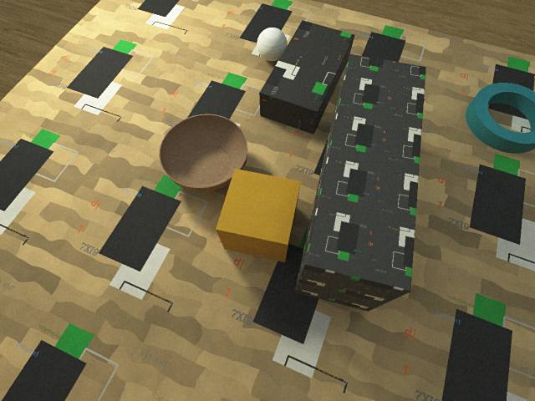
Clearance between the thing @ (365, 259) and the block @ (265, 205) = 19 mm
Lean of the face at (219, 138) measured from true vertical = 45°
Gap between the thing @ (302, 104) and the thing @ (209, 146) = 58 mm
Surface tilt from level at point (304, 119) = 90°
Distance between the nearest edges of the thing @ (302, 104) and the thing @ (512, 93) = 201 mm
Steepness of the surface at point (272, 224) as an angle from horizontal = 0°
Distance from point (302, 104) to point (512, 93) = 326 mm
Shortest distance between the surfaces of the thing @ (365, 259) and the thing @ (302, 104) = 17 mm
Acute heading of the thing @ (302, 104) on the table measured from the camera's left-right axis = 66°
